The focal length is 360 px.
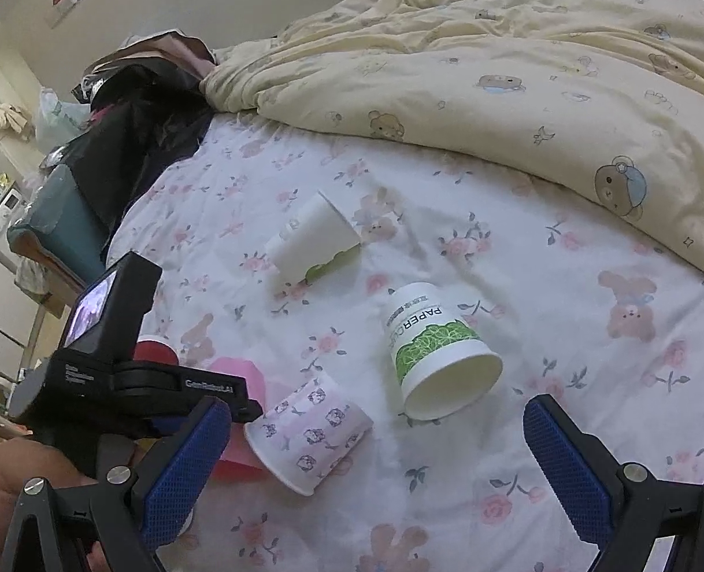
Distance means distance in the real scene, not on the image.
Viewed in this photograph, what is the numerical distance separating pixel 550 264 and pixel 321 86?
16.35 inches

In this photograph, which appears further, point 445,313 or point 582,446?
point 445,313

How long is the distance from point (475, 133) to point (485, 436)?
0.283 meters

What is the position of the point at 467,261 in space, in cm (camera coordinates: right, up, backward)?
(10.1, 2.2, -29.9)

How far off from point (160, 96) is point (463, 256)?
1070mm

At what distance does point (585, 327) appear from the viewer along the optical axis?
0.221 metres

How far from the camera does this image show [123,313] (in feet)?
0.538

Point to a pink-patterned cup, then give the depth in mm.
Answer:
(308, 436), 209 mm

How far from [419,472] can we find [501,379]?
3.51 inches

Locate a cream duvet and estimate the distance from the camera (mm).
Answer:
[595, 87], 272 mm

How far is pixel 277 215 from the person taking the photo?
45.2 centimetres

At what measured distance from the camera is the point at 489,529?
17.9cm

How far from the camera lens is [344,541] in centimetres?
20.7

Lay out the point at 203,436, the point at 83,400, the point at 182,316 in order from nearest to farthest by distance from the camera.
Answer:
the point at 203,436
the point at 83,400
the point at 182,316

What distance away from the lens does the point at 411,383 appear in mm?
206

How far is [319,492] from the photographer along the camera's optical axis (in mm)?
236

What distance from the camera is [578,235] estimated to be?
26.3 centimetres

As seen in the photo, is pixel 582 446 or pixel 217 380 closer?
pixel 582 446

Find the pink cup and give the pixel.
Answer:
(254,376)

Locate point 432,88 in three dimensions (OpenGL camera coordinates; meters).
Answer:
(0.089, 0.228, -0.358)
